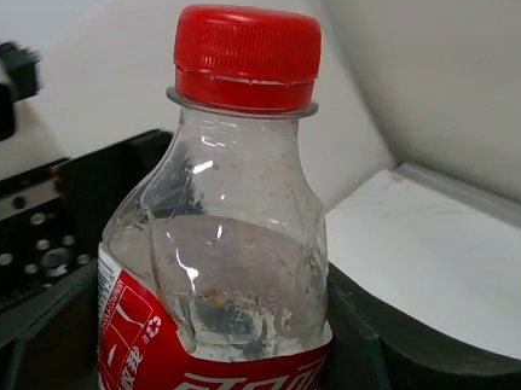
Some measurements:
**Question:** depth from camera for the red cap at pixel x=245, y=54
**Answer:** 91 mm

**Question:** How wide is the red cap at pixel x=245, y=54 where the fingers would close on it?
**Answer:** 19 mm

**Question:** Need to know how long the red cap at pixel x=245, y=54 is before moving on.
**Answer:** 30 mm

